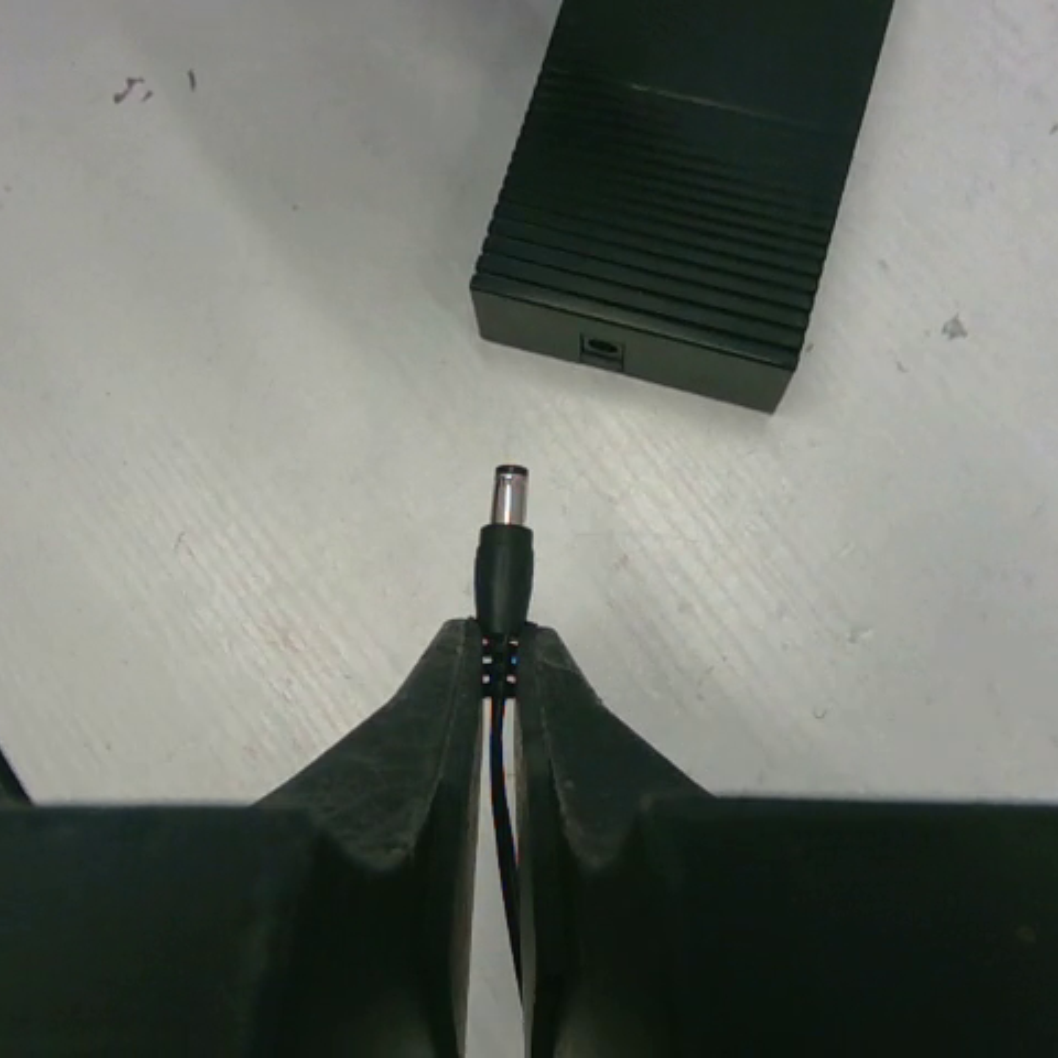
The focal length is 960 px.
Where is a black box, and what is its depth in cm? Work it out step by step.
Position in the image: (664, 219)
Opposite edges: (524, 126), (835, 208)
Size in pixels = √((835 - 524)² + (208 - 126)²) = 322 px
Real size ≈ 6.3 cm
Depth = focal length · real size / size in pixels = 960 · 6.3 / 322 = 18.8 cm
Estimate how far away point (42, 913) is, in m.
0.03
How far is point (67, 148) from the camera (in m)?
0.23
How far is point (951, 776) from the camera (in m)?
0.19
